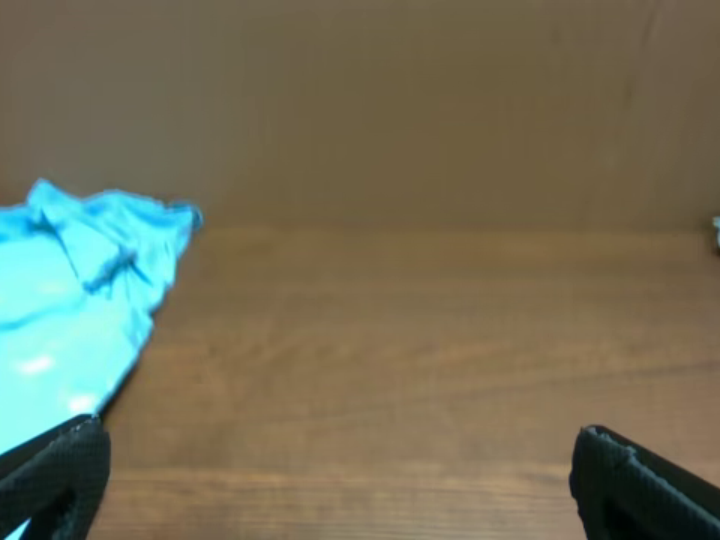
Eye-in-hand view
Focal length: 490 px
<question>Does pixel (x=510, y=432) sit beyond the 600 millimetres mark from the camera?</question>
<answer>No</answer>
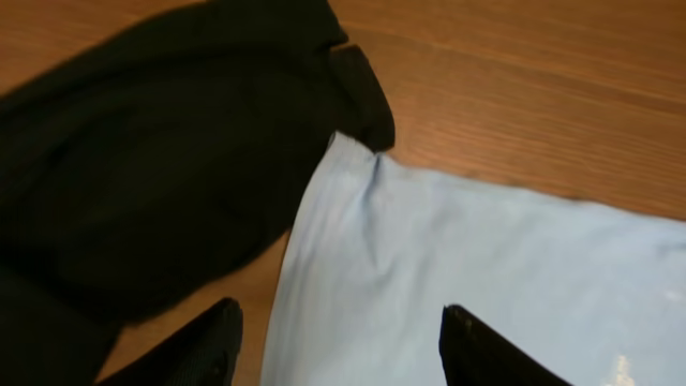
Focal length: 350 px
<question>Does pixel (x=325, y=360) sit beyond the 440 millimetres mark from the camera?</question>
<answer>No</answer>
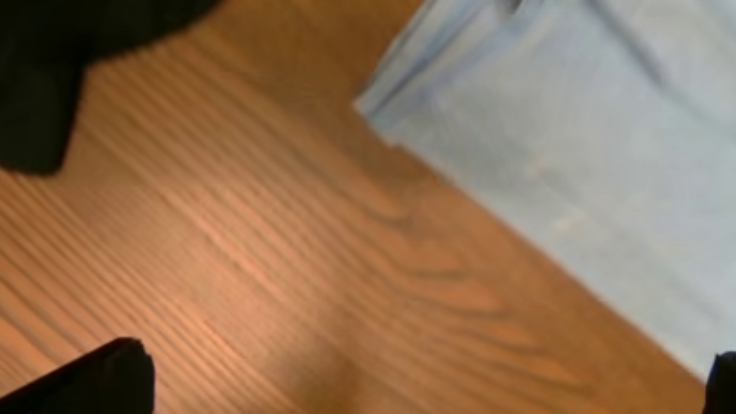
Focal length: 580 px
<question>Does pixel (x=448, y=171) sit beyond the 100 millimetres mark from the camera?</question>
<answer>Yes</answer>
